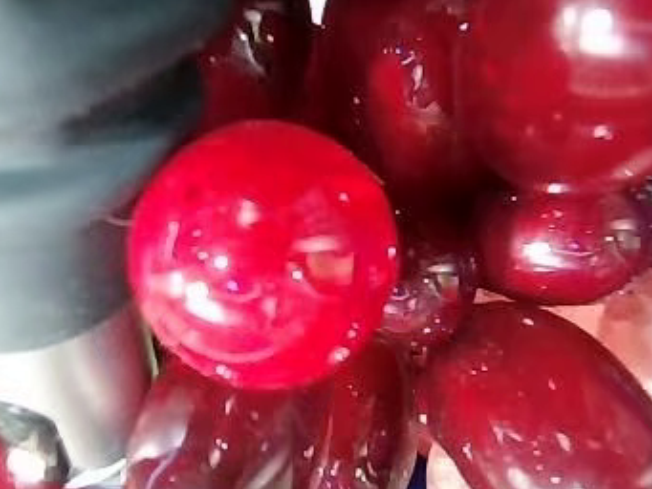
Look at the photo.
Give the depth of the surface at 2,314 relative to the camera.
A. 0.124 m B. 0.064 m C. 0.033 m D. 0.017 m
B
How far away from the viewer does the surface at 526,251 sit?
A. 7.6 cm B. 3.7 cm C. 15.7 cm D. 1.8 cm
A
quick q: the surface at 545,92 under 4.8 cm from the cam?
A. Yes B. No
B
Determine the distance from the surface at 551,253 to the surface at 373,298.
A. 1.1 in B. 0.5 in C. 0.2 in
A
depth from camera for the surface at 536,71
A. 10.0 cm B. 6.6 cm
B
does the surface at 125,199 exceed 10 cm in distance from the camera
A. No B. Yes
A
